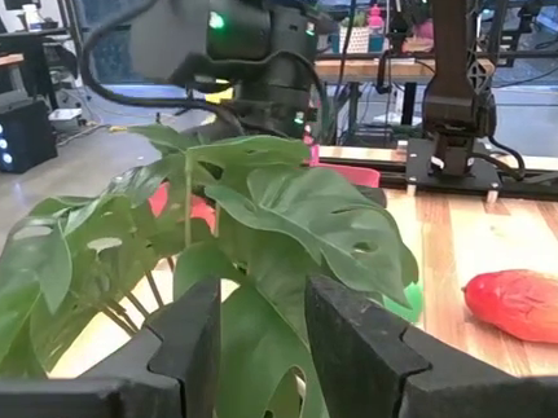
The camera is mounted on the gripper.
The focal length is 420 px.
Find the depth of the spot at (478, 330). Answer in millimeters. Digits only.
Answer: 397
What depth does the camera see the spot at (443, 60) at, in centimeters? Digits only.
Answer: 56.3
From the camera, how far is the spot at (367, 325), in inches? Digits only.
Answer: 3.0
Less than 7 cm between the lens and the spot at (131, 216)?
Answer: no
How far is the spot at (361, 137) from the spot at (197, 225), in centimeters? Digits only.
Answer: 286.5
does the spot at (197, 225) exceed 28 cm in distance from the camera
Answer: no
